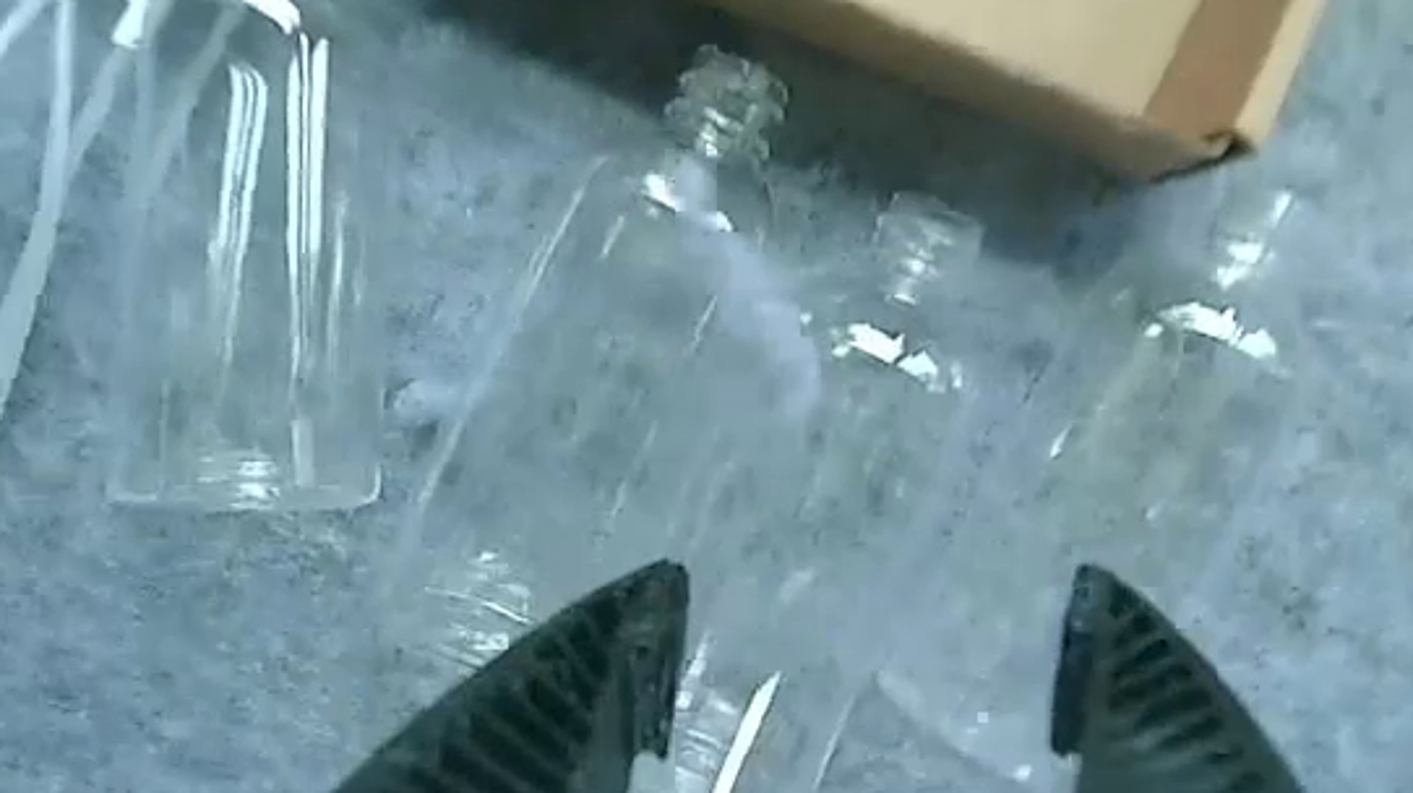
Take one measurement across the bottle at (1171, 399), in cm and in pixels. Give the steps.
Actual size: about 12.3 cm
Endpoints: (962, 749), (1292, 198)
Size in the image = sqrt((1292 - 962)^2 + (749 - 198)^2) = 642 px
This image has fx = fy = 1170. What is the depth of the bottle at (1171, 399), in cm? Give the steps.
Distance from the camera = focal length * actual size / size in the image = 1170 * 12.3 / 642 = 22.4 cm
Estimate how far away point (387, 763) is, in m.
0.093
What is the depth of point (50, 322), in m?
0.219
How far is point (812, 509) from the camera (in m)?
0.222
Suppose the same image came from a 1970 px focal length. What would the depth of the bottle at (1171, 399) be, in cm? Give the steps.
Distance from the camera = focal length * actual size / size in the image = 1970 * 12.3 / 642 = 37.7 cm
